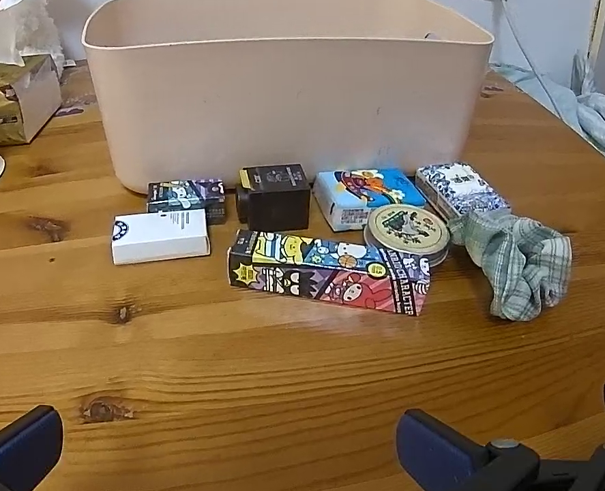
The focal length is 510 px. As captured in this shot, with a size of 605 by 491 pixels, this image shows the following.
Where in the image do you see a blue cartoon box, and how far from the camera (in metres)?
[367, 197], 0.330 metres

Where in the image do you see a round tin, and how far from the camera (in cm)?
(408, 231), 30.8 cm

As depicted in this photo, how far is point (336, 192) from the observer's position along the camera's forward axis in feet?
1.09

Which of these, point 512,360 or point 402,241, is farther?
point 402,241

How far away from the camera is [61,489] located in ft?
0.60

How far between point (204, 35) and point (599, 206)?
39.5 cm

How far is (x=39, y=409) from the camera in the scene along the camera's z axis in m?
0.12

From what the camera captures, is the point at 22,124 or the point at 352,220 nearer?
the point at 352,220

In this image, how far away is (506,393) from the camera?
242 millimetres

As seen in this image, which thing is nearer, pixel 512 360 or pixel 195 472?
pixel 195 472

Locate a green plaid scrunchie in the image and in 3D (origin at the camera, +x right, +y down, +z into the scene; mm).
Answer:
(521, 261), at (123, 7, 267)

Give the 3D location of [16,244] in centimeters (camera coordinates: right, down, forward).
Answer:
(-19.4, -0.4, 31.0)

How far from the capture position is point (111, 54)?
27.4 centimetres

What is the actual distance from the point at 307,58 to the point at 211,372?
0.19 m

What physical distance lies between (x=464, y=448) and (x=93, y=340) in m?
0.21

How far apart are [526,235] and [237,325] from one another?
0.586 ft

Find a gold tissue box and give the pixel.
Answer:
[6, 101]

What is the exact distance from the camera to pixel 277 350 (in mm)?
255

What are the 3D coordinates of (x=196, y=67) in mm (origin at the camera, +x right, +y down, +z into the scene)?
(-61, -107, 286)

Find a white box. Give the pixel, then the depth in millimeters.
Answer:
(161, 239), 297 millimeters

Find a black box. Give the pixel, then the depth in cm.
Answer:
(275, 197), 31.6 cm

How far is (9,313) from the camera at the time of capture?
0.26m

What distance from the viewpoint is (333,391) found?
0.24 m
